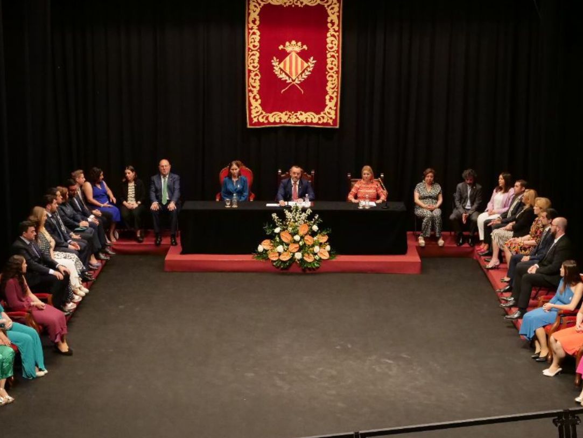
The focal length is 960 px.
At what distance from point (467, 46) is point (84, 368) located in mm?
6496

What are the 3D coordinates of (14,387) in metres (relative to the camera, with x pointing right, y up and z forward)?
(-2.05, -1.25, 7.06)

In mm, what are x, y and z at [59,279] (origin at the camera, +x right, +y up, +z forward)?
(-2054, -538, 8446)

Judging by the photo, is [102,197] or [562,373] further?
[102,197]

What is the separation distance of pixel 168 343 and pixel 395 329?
1.99 m

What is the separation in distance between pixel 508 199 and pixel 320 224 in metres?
2.15

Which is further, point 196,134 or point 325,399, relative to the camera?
point 196,134

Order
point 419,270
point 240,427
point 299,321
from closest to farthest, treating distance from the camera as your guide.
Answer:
point 240,427 < point 299,321 < point 419,270

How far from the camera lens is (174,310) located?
8.93 meters

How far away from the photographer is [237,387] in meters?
7.12

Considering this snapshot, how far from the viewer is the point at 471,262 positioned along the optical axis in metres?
10.7

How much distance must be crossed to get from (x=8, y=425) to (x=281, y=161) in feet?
20.6

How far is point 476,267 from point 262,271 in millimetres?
2353

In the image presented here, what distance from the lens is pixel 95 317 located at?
342 inches

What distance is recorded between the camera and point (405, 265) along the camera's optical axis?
33.4 ft

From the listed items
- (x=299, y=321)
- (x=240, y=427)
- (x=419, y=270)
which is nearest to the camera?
(x=240, y=427)

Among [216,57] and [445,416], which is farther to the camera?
[216,57]

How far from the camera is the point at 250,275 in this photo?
10083 millimetres

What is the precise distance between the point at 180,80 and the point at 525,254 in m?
4.89

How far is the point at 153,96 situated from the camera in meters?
11.9

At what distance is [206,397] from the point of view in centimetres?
692

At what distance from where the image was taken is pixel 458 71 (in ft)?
38.3

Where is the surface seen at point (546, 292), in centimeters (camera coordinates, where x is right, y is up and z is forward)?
(241, -69, 903)
